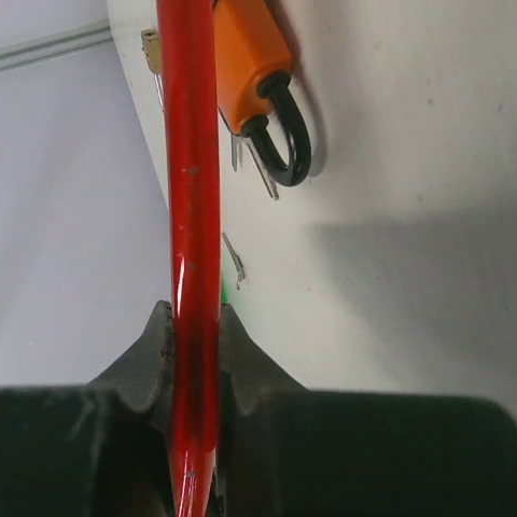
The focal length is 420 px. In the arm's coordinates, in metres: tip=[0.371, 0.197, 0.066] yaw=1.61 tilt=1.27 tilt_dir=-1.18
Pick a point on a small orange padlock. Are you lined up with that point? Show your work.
Small orange padlock: pixel (252, 53)
Spot straight below the gripper: (329, 268)
Gap right in the image ≈ -0.055 m
Gap up in the image ≈ 0.053 m
Image right, in the arm's axes = (cos(yaw), sin(yaw)) = (cos(1.61), sin(1.61)) = (-0.039, 0.999)
Image up, in the arm's axes = (-sin(yaw), cos(yaw)) = (-0.999, -0.039)
Move = gap right × image right + gap up × image up = -0.055 × (-0.039, 0.999) + 0.053 × (-0.999, -0.039) = (-0.051, -0.057) m
Goal = tip + move = (0.371, 0.197) + (-0.051, -0.057) = (0.320, 0.140) m
Length of the move = √((-0.051)² + (-0.057)²) = 0.076 m
Lined up (within 0.02 m)? 0.076 ≥ 0.02, so no
